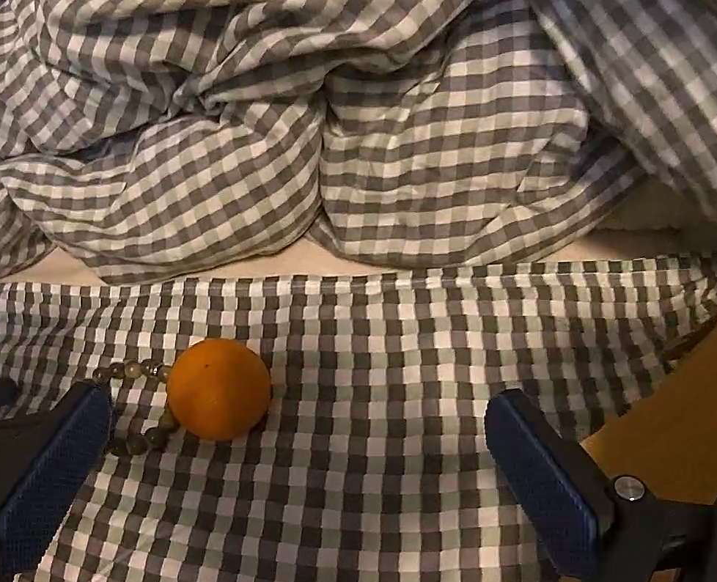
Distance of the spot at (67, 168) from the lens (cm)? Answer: I'd estimate 28.7 cm.
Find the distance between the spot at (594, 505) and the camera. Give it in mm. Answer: 70 mm, roughly.
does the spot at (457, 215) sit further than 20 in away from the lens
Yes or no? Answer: no
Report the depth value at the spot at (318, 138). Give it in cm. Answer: Approximately 27.2 cm.
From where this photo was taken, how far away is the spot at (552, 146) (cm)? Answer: The camera is 23.9 cm from the spot at (552, 146).
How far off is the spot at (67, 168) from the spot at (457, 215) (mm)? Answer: About 286 mm.
